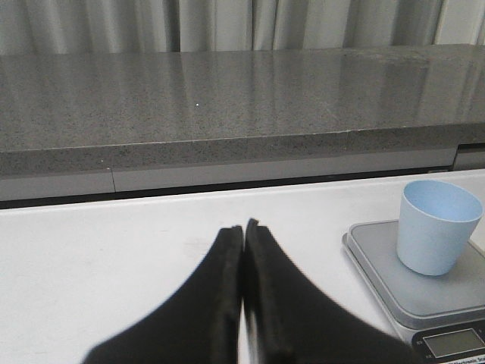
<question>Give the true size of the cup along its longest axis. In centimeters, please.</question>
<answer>10.0</answer>
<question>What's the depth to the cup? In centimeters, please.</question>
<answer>35.1</answer>
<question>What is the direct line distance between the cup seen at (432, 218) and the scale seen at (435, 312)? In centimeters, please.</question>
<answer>9.2</answer>
